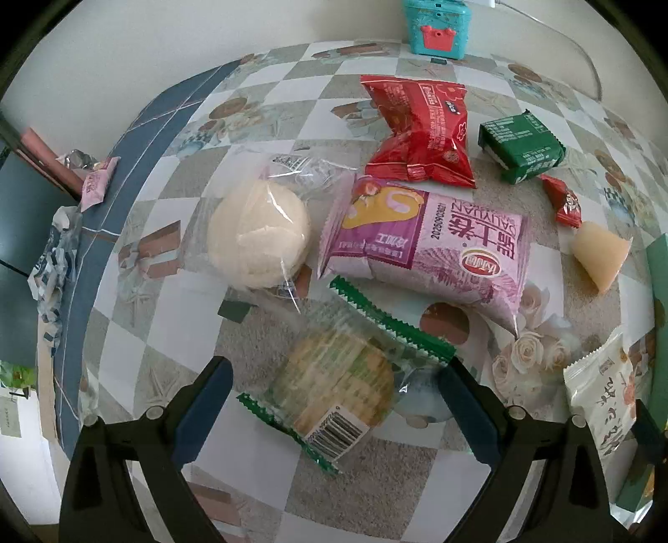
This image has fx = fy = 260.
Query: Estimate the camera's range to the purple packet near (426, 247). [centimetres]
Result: The camera is 10 centimetres from the purple packet near (426, 247).
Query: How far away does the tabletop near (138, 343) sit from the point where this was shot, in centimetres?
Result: 15 centimetres, roughly.
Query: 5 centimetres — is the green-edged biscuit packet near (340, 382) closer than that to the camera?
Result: no
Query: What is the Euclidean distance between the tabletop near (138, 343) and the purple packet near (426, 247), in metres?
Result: Just about 0.20 metres.
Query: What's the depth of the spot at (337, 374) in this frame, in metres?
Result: About 0.10 metres.
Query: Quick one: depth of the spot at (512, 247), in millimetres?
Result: 92 millimetres.
